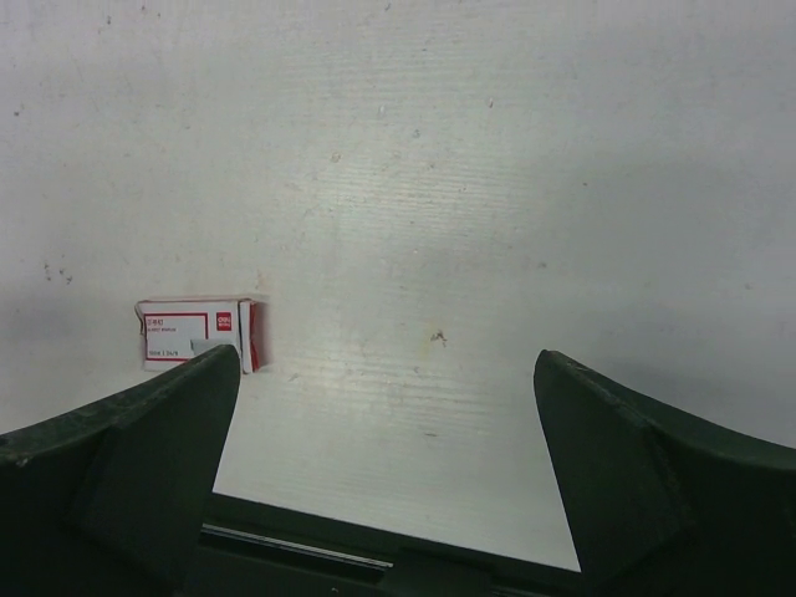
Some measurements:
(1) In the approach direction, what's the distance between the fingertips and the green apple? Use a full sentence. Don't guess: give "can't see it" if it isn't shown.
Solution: can't see it
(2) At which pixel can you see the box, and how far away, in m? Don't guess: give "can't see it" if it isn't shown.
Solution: 199,333, 0.264 m
